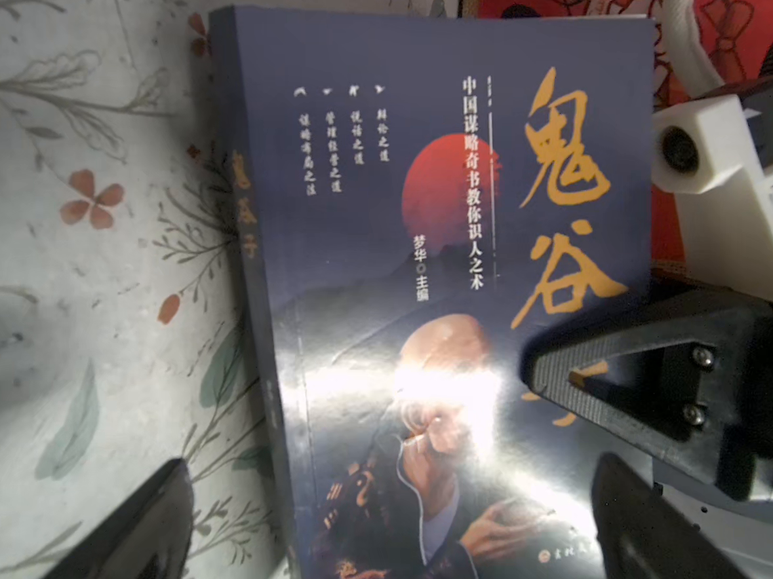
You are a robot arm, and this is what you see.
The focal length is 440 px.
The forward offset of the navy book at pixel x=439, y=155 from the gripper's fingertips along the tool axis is 71 millimeters.
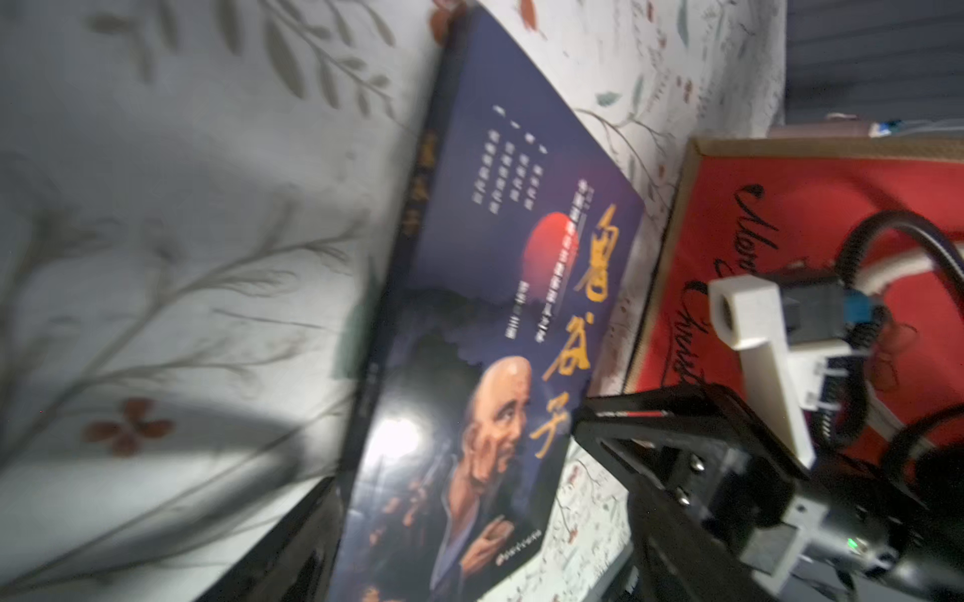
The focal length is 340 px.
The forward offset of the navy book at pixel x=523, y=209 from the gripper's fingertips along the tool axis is 62 millimeters.
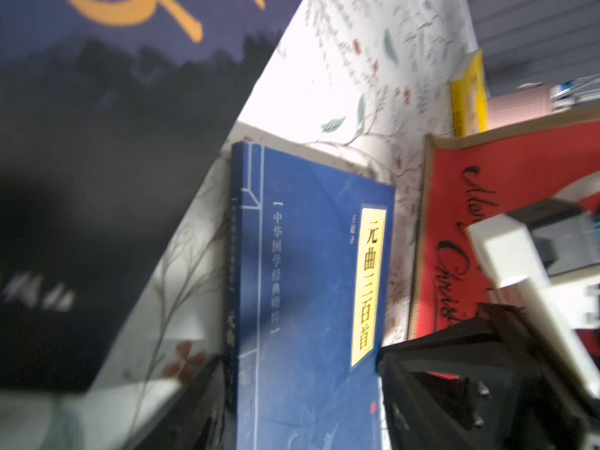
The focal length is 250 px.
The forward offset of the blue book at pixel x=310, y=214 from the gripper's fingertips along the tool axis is 36 millimeters.
